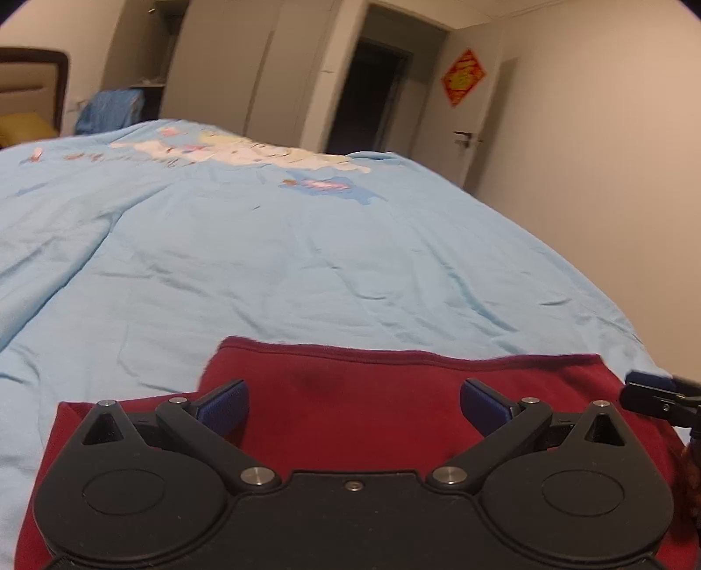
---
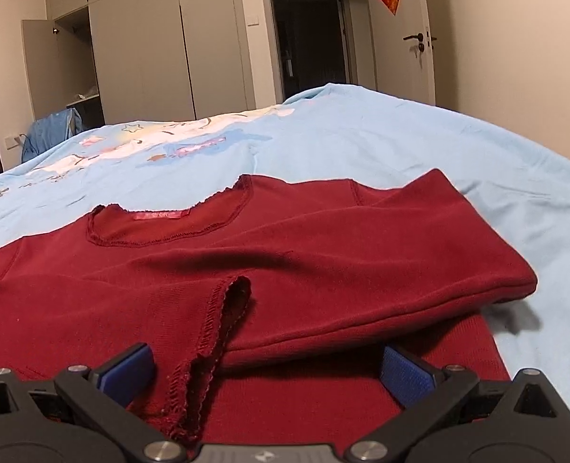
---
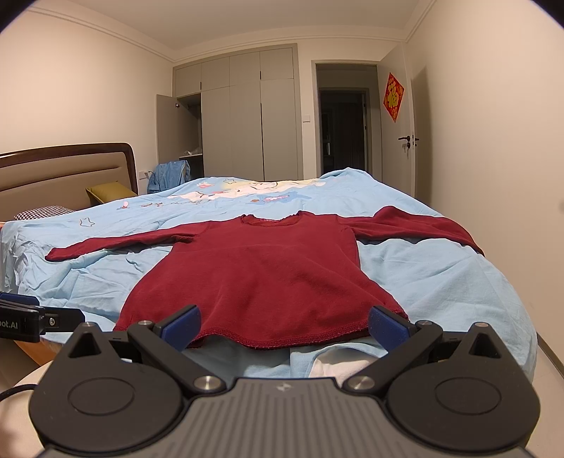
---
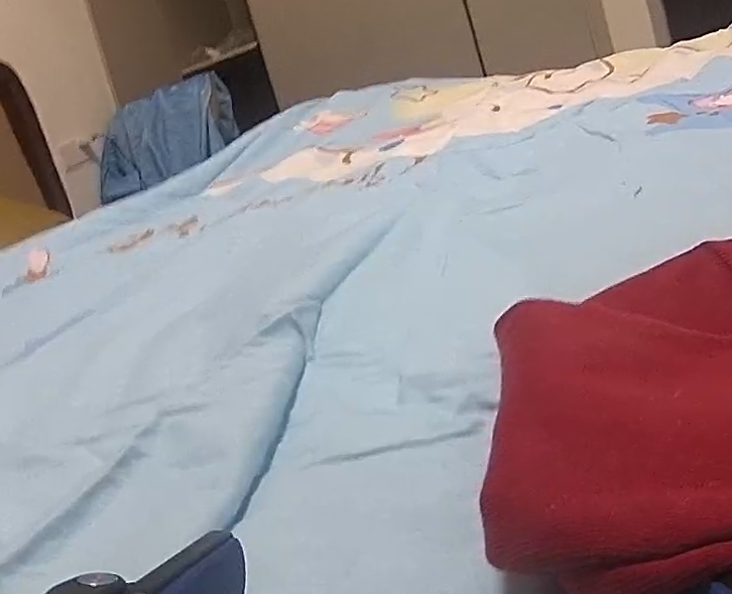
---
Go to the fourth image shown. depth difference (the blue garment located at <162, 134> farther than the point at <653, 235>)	2.227 metres
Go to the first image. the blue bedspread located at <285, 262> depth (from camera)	0.350 metres
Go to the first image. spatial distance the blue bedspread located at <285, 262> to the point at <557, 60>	2.539 metres
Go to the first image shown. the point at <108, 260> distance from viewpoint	0.250 metres
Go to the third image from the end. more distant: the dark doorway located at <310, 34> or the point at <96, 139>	The dark doorway located at <310, 34>
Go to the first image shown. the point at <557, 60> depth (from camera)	1.486 metres
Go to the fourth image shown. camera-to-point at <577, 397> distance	0.183 metres
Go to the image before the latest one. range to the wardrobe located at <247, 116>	3.029 metres
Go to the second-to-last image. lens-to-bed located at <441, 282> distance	0.308 metres
